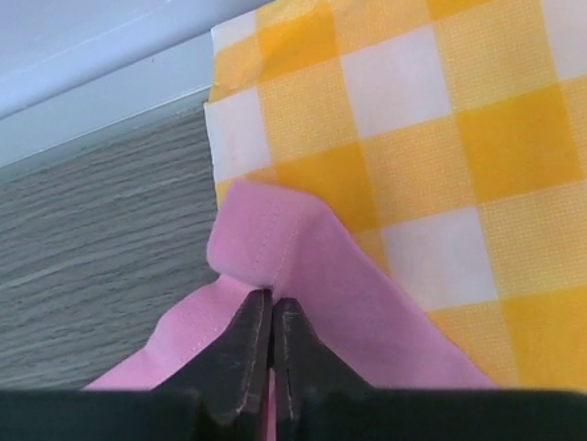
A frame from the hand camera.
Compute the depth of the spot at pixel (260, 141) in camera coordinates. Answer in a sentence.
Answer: In camera coordinates, the spot at pixel (260, 141) has a depth of 15.8 cm.
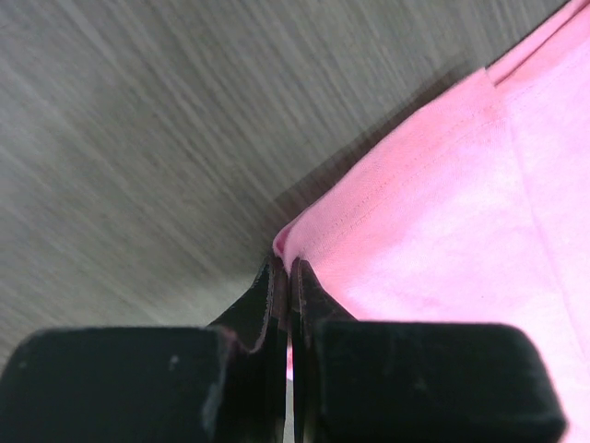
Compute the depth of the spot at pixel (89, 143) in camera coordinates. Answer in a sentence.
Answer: In camera coordinates, the spot at pixel (89, 143) has a depth of 11.8 cm.
